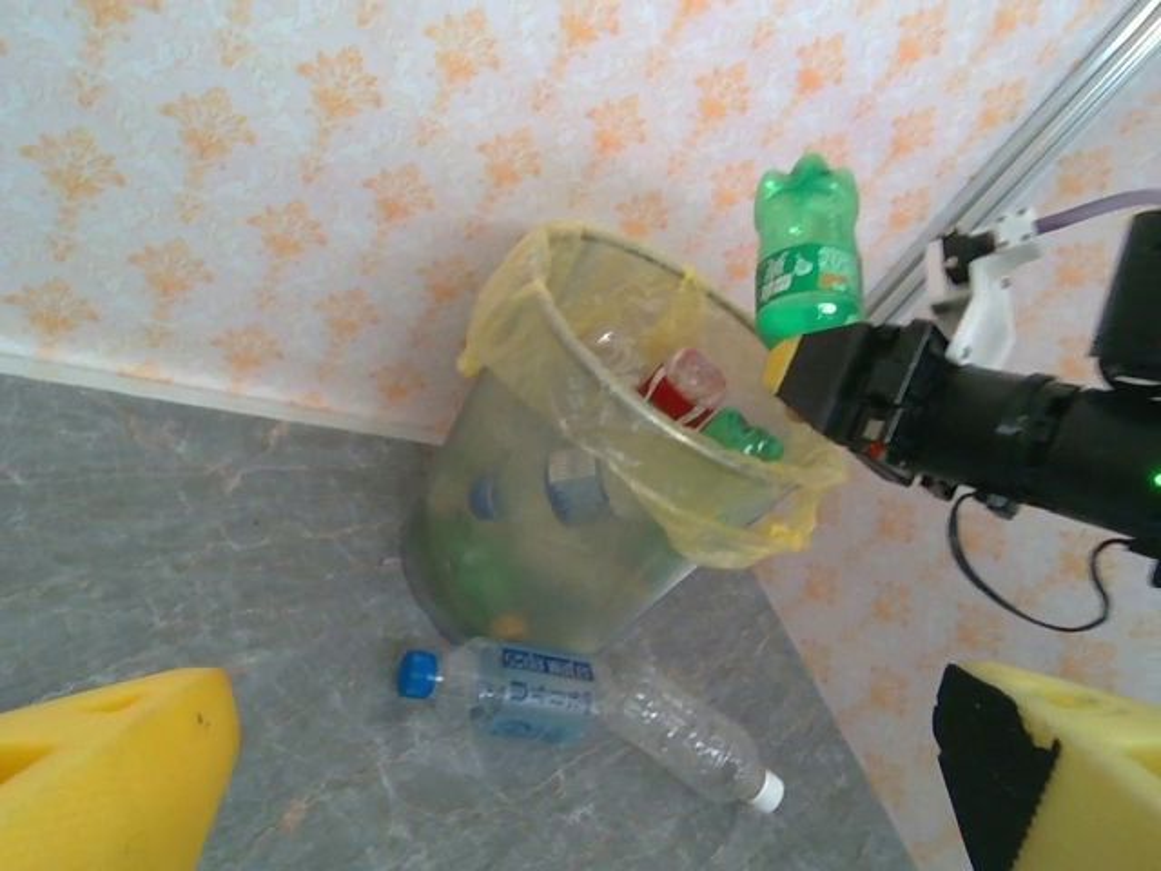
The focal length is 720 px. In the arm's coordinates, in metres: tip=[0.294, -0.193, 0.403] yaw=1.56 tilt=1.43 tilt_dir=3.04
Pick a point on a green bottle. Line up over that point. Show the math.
Green bottle: pixel (808, 253)
Going straight down, the gripper lands: below the image
Offset right in the image ≈ 0.146 m
Offset up in the image ≈ 0.339 m
Image right, in the arm's axes = (cos(yaw), sin(yaw)) = (cos(1.56), sin(1.56)) = (0.011, 1.000)
Image up, in the arm's axes = (-sin(yaw), cos(yaw)) = (-1.000, 0.011)
Move = offset right × image right + offset up × image up = 0.146 × (0.011, 1.000) + 0.339 × (-1.000, 0.011) = (-0.337, 0.150) m
New position = tip + move = (0.294, -0.193) + (-0.337, 0.150) = (-0.043, -0.043) m
Length of the move = √((-0.337)² + 0.150²) = 0.369 m
Already lined up (within 0.02 m)? 0.369 ≥ 0.02, so no
